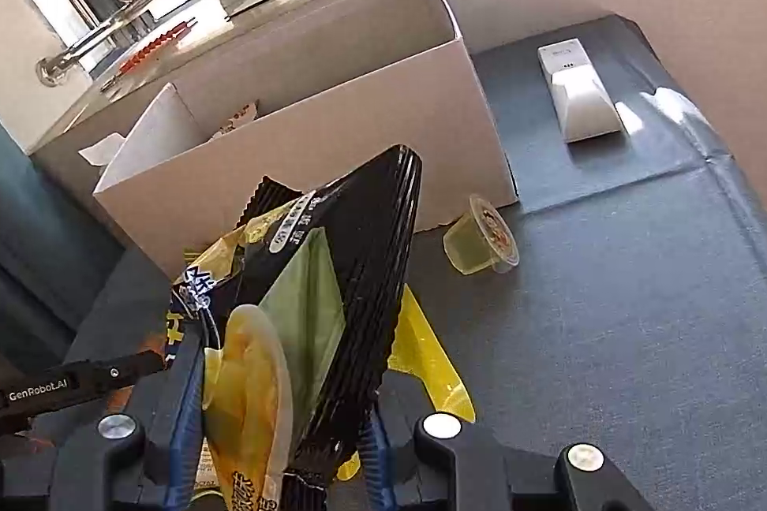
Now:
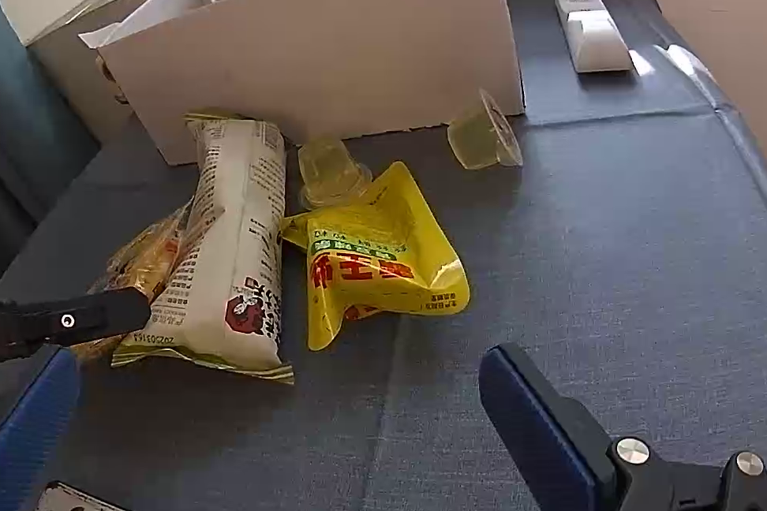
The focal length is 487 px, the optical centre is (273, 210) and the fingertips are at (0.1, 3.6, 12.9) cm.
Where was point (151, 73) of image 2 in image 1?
[149, 211]
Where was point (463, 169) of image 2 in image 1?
[461, 276]
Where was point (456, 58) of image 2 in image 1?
[443, 165]
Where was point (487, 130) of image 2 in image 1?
[477, 240]
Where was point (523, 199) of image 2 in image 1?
[522, 299]
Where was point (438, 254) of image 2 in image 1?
[443, 377]
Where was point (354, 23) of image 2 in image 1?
[337, 148]
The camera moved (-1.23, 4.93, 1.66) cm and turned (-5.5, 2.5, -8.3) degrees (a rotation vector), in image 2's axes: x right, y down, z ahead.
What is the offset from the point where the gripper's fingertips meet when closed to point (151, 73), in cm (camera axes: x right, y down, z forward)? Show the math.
In image 1: (149, 211)
Lens distortion: too large to triangulate
Estimated depth ≈ 33.5 cm
Right of the camera ≈ -8.8 cm
Down from the camera ≈ -9.9 cm
Offset = (right, down, depth) − fingertips = (-8.8, -9.9, 33.5) − (0.1, 3.6, 12.9) = (-8.9, -13.5, 20.6) cm
If I closed now, would that point be between the fingertips? no
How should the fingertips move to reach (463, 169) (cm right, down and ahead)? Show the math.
In image 1: (461, 276)
Lens distortion: too large to triangulate
Estimated depth ≈ 26.5 cm
Right of the camera ≈ 10.9 cm
Down from the camera ≈ -2.3 cm
Offset = (right, down, depth) − fingertips = (10.9, -2.3, 26.5) − (0.1, 3.6, 12.9) = (10.8, -5.9, 13.6) cm
If I closed now, would that point be between the fingertips? no
